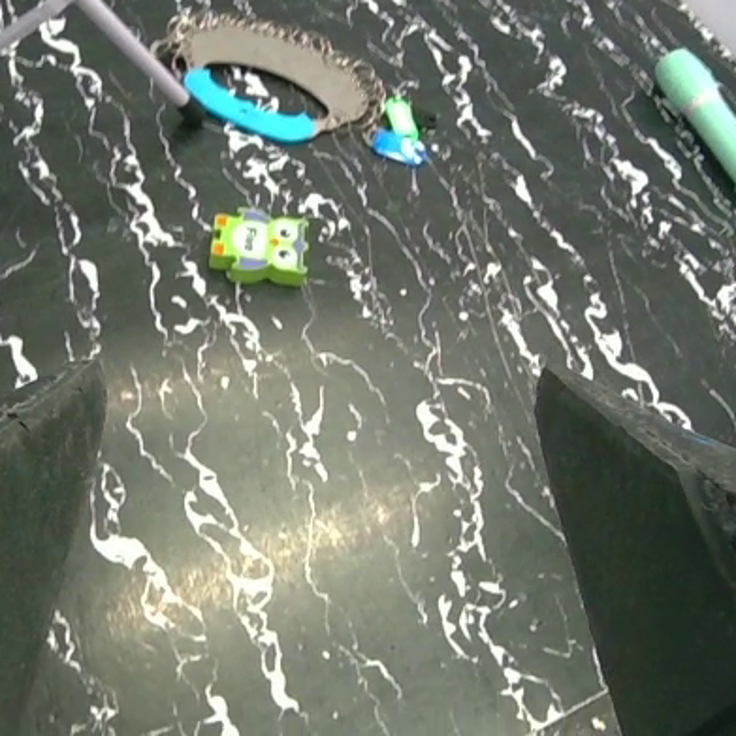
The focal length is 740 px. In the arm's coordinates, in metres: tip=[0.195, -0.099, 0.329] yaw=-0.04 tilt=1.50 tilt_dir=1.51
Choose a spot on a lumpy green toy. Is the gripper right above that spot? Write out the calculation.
Lumpy green toy: at (256, 247)
Going straight down, the gripper lands at: (192, 650)
Error right in the picture ≈ 0.017 m
Error up in the picture ≈ 0.261 m
Picture right, in the arm's axes = (cos(yaw), sin(yaw)) = (cos(-0.04), sin(-0.04)) = (0.999, -0.040)
Picture up, in the arm's axes = (-sin(yaw), cos(yaw)) = (0.040, 0.999)
Move = error right × picture right + error up × picture up = 0.017 × (0.999, -0.040) + 0.261 × (0.040, 0.999) = (0.027, 0.260) m
Target = tip + move = (0.195, -0.099) + (0.027, 0.260) = (0.222, 0.161) m
Distance to move = √(0.027² + 0.260²) = 0.261 m
Lined up (within 0.02 m)? 0.261 ≥ 0.02, so no
